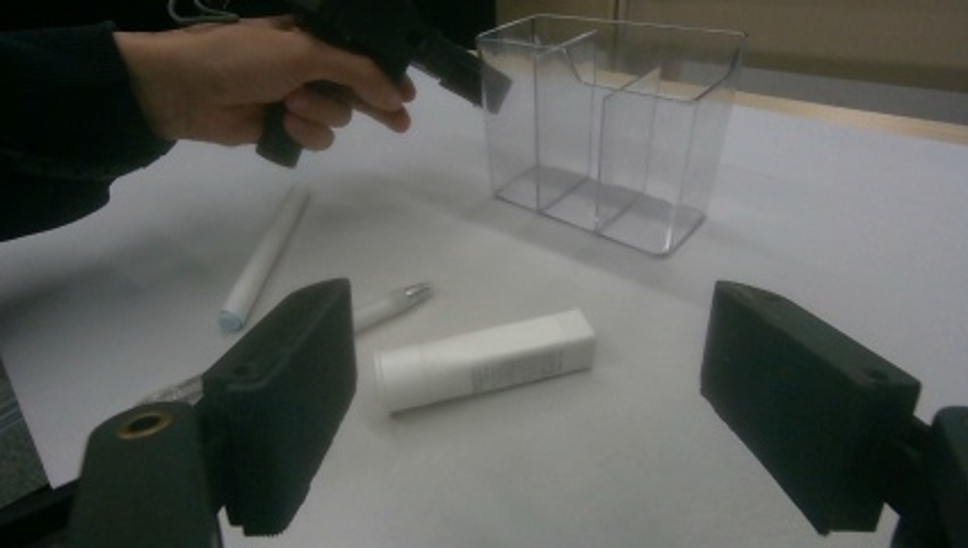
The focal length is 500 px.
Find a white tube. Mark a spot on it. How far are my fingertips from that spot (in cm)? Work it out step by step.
Where the fingertips would meet: at (522, 302), depth ≈ 11.2 cm
White tube: at (496, 359), depth ≈ 19.5 cm
Ahead = object depth − fingertip depth = 19.5 − 11.2 = 8.3 cm
Right of the fingertips ≈ -0.4 cm
Down from the fingertips ≈ 2.7 cm
Total distance = √(ahead² + right² + down²) = √(8.3² + (-0.4)² + 2.7²) = 8.7 cm
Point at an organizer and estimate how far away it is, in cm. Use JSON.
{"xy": [606, 122], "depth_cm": 24.6}
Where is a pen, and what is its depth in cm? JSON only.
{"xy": [400, 300], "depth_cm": 25.3}
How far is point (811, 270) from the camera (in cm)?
25.1
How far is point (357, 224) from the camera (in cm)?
32.3
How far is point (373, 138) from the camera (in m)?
0.44
